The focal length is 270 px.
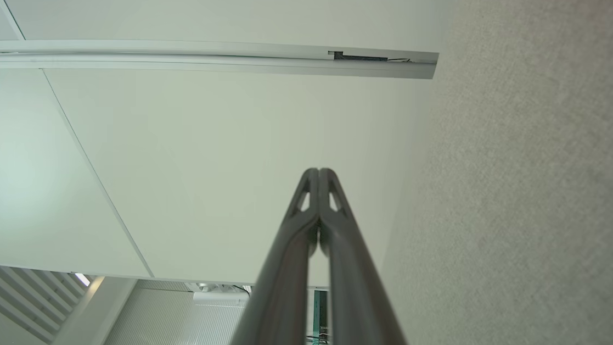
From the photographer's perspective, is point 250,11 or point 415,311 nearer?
point 415,311

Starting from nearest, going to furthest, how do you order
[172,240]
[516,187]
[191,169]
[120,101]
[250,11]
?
[516,187] → [250,11] → [120,101] → [191,169] → [172,240]

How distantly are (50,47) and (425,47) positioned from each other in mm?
902

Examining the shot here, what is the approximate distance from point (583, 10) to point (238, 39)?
60.7cm

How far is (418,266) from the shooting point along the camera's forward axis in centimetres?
35.1

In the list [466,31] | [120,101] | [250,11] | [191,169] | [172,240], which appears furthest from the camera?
[172,240]

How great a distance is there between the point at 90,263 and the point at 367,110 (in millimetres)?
1365

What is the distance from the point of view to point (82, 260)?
1214 mm

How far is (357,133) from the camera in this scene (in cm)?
73.6

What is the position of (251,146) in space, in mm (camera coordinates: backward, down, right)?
(-789, -77, -161)

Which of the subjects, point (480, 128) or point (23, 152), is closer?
point (480, 128)

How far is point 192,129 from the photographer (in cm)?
76.9

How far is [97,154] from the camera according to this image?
845mm

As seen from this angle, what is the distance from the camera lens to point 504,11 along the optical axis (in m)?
0.189

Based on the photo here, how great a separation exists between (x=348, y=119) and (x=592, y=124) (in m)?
0.601

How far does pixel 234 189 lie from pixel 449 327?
0.752m

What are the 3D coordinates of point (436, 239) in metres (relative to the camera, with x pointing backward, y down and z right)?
(-0.299, 0.075, 0.148)

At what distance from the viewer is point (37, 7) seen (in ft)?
1.919

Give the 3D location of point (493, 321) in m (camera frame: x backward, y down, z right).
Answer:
(-0.197, 0.114, 0.142)

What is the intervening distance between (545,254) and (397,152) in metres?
0.639

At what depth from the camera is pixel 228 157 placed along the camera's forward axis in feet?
2.695

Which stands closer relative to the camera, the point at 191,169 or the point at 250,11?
the point at 250,11

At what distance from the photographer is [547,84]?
14.8 cm
